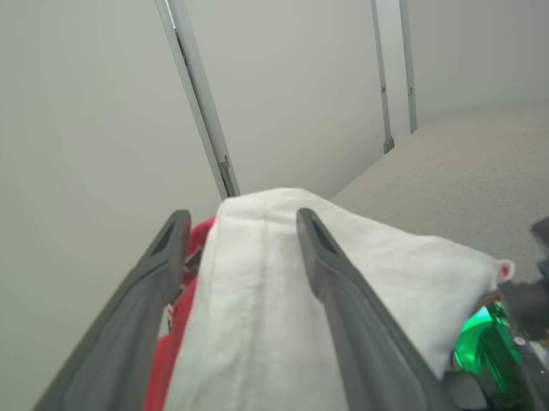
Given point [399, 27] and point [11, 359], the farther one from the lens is point [399, 27].
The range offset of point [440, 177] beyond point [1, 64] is 0.236 meters.
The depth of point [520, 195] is 0.515 meters.
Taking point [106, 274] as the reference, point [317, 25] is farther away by 0.450 meters.
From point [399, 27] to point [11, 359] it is 1.768 meters.
